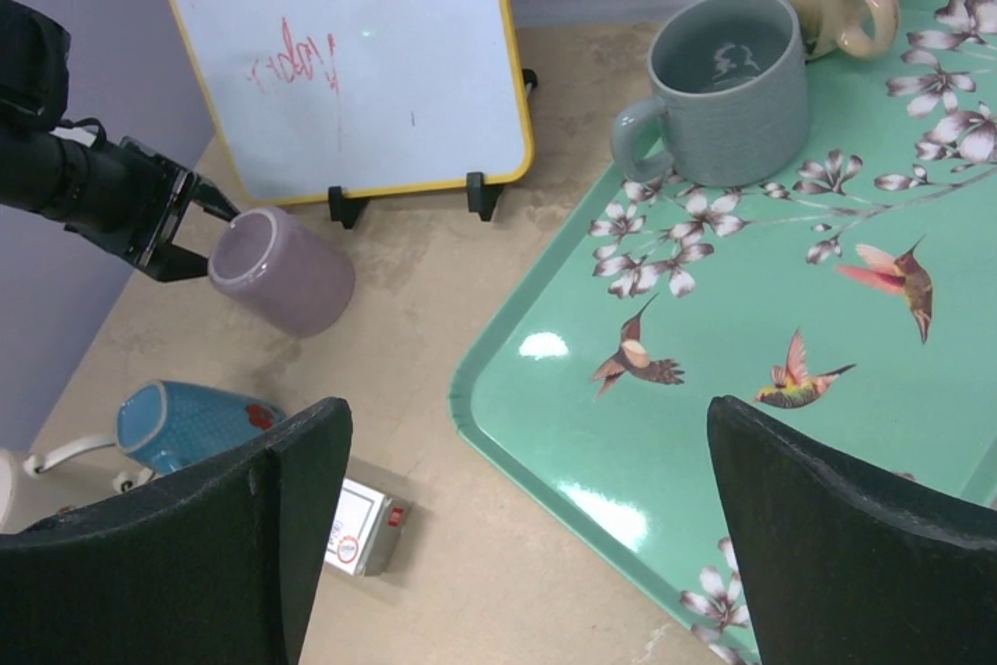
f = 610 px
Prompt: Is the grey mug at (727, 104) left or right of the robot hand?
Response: right

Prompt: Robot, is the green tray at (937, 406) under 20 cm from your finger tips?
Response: no

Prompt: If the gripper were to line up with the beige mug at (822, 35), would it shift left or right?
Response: right

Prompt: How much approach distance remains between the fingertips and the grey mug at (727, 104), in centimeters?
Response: 25.8

